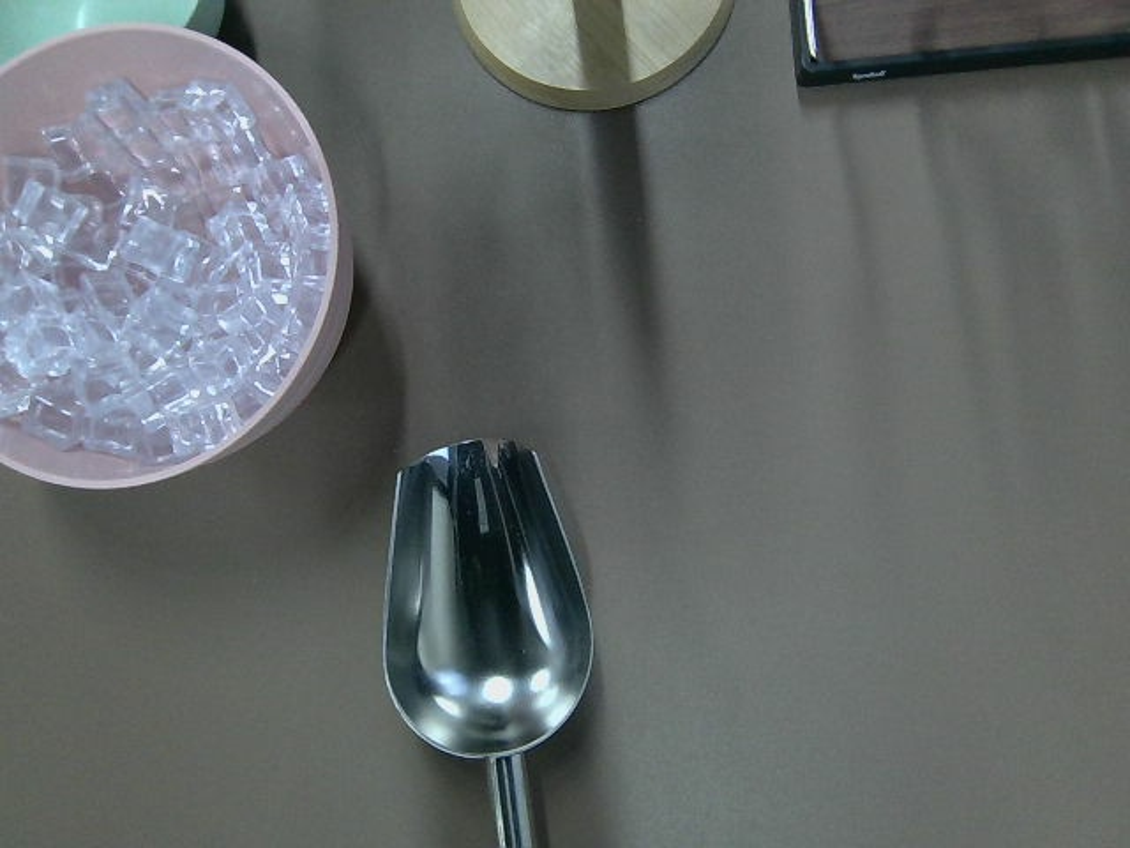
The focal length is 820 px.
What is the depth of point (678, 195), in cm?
41.7
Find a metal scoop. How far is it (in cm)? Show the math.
Pixel: (488, 628)
Endpoints: (385, 643), (592, 643)
Apparent span = 592 − 385 = 207 px
Physical span ≈ 9.6 cm
Distance from the camera = focal length × physical span ÷ apparent span = 820 × 9.6 ÷ 207 = 38.0 cm
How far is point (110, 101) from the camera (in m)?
0.38
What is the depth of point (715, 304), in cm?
41.1
